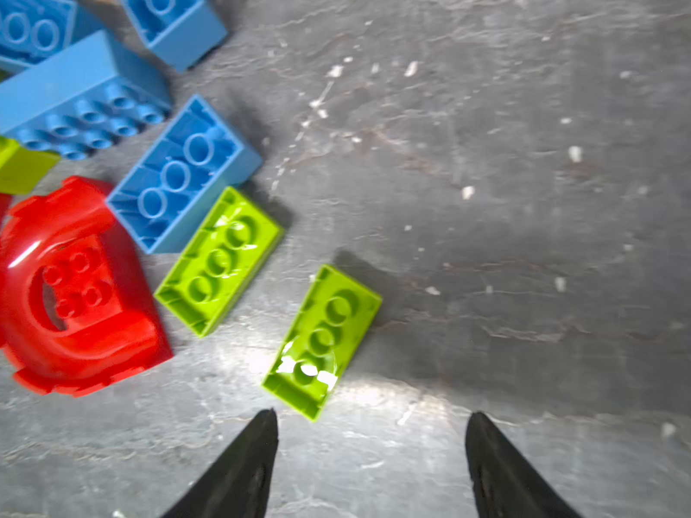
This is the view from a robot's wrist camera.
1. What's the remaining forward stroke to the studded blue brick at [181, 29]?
10 centimetres
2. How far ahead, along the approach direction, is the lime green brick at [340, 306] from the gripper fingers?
5 centimetres
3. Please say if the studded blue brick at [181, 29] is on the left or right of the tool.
left
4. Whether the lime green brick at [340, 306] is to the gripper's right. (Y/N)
N
